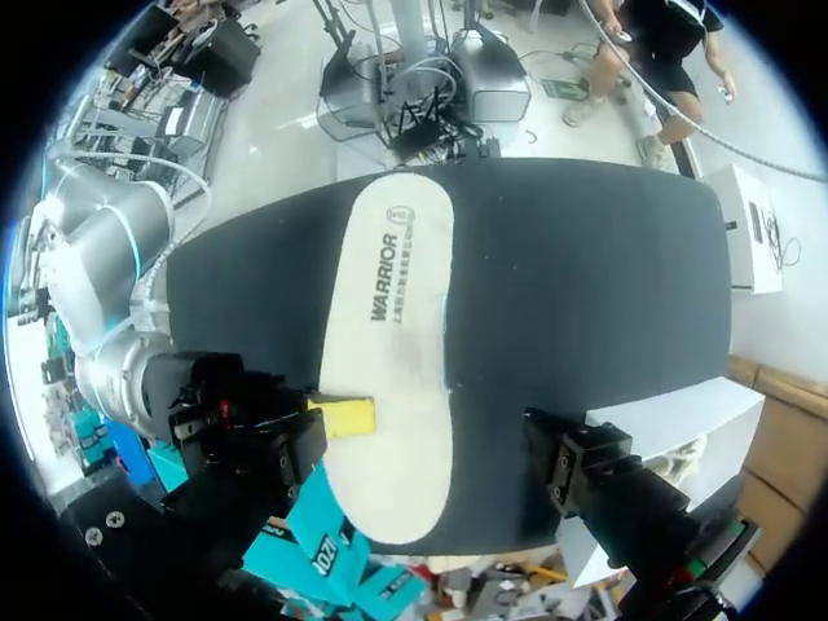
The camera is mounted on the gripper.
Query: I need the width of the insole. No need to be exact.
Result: Best guess: 71 millimetres.
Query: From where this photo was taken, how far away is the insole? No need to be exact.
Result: The insole sits about 154 millimetres away.
